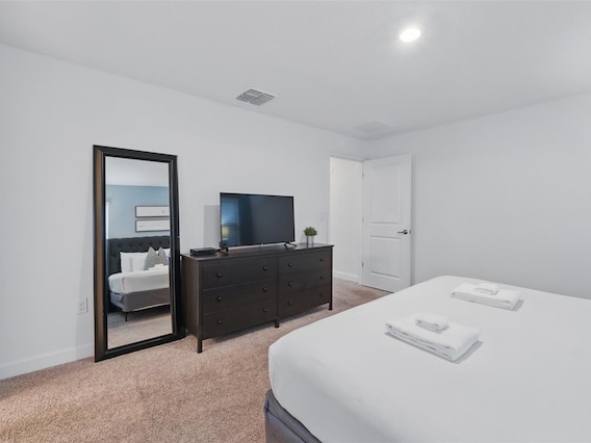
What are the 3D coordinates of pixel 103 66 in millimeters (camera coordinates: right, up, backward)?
(-1643, 1332, -2517)

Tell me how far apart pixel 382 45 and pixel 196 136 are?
2015 mm

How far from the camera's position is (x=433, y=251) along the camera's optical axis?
163 inches

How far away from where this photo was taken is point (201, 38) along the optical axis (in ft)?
6.91

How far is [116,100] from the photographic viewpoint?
2.67 m

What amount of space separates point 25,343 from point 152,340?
897mm

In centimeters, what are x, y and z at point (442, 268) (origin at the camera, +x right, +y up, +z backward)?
(207, -67, -403)

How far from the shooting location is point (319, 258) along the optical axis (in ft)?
11.7

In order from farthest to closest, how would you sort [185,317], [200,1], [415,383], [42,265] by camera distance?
[185,317] > [42,265] > [200,1] > [415,383]

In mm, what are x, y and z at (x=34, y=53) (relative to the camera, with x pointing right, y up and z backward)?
(-2060, 1328, -2334)

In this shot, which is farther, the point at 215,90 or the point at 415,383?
the point at 215,90

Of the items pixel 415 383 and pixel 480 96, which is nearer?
pixel 415 383

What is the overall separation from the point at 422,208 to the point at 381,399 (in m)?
3.75

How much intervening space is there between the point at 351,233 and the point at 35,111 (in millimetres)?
4463

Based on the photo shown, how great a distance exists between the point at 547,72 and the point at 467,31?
45.8 inches

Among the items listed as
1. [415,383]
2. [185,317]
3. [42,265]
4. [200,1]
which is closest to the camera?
[415,383]

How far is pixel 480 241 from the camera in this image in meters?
3.67

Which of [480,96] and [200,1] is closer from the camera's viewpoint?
[200,1]

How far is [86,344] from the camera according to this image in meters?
2.53

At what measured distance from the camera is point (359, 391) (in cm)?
102

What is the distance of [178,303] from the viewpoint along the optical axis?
9.63ft

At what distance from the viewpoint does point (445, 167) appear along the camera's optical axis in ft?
13.1

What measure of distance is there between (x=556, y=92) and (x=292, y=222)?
10.1 ft
